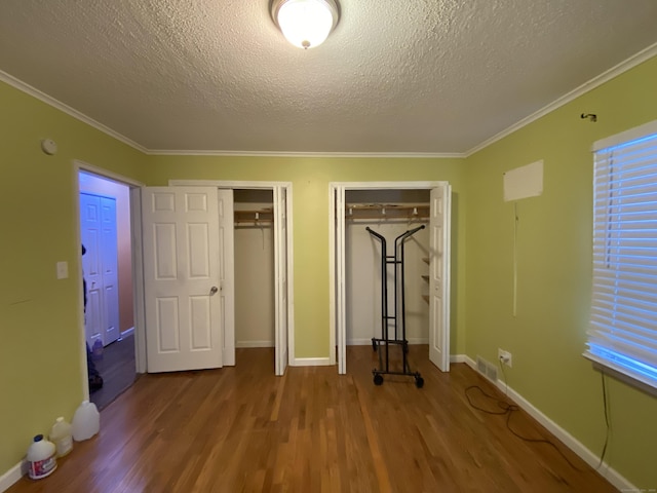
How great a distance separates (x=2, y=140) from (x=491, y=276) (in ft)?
12.6

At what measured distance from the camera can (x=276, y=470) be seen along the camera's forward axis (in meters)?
1.68

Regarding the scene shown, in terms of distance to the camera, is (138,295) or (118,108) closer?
(118,108)

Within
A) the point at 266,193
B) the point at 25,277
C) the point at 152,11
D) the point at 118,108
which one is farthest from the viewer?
the point at 266,193

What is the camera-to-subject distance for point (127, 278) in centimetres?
417

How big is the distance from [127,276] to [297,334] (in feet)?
9.93

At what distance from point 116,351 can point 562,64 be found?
17.1 feet

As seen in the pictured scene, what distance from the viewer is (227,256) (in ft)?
10.4

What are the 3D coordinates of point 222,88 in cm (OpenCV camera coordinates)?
(-69, -102, 172)

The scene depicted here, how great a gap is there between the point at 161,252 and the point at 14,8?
214 cm

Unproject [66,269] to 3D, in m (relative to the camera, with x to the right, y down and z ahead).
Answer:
(-1.91, 0.17, 1.94)

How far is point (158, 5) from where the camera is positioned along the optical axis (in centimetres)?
110

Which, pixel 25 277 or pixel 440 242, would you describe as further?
pixel 440 242

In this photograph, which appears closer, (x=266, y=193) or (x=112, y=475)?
(x=112, y=475)

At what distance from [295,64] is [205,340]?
282 cm

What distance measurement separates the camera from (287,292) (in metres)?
3.00

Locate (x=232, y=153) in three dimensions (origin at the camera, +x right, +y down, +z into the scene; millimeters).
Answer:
(-1074, -1040, 2980)

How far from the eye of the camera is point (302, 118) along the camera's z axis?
2152mm

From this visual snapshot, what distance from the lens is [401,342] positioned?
109 inches

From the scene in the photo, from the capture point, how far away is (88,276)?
3.44m

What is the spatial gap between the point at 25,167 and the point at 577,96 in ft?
11.8

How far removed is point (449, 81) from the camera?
165 centimetres

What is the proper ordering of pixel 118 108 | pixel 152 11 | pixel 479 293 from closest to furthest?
pixel 152 11, pixel 118 108, pixel 479 293
